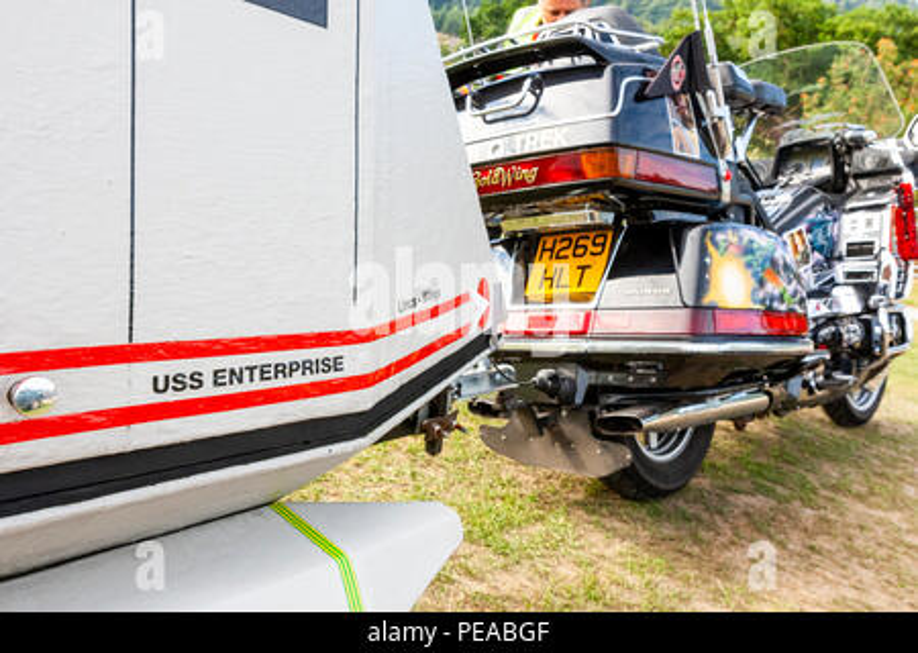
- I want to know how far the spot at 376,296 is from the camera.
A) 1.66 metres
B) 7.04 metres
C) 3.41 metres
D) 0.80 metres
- A) 1.66 metres
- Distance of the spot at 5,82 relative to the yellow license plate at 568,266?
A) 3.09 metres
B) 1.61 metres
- B) 1.61 metres
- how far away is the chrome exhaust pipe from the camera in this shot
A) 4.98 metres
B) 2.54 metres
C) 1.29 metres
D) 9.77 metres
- B) 2.54 metres
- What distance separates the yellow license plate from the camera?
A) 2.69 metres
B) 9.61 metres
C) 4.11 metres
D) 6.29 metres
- A) 2.69 metres
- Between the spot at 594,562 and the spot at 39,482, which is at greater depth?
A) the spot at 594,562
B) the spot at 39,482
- A) the spot at 594,562
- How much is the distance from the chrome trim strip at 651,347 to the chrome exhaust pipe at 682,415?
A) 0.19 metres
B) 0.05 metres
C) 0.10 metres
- A) 0.19 metres
